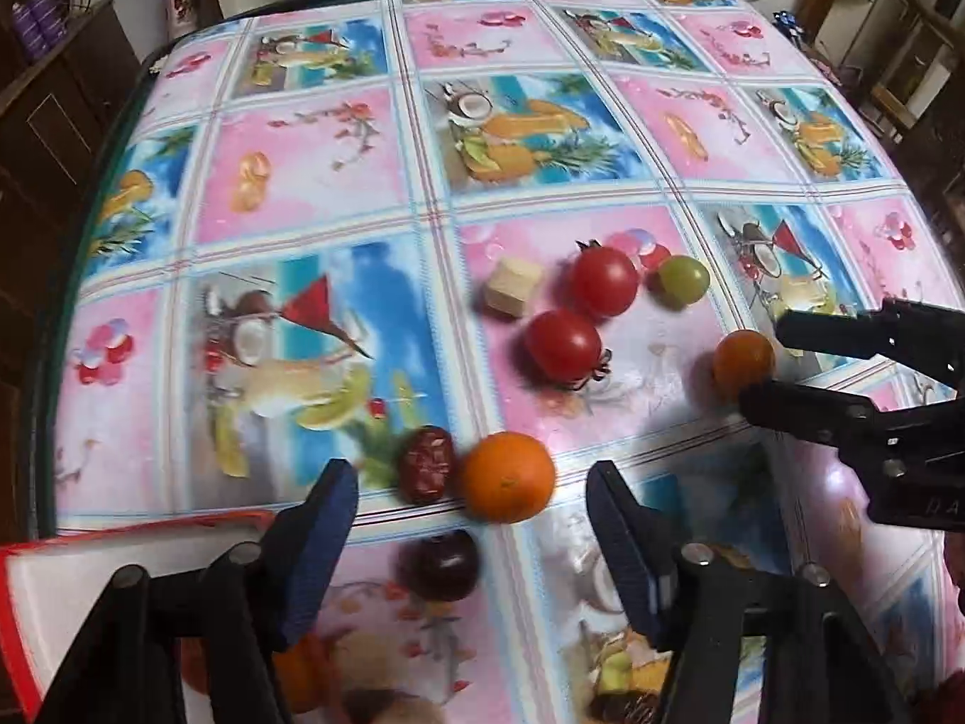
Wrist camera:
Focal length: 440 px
**If the dark brown date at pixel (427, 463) were stacked directly on top of the green round fruit at pixel (683, 277), which way would the dark brown date have to shift sideways in the image: right or left?**
right

**From the camera's view, which side of the green round fruit at pixel (683, 277) should I push, right or left, to slide it away from the dark brown date?**
left

**Pulling a blind down over this picture from the top, which disappears first: the green round fruit at pixel (683, 277) or the dark brown date?**
the green round fruit

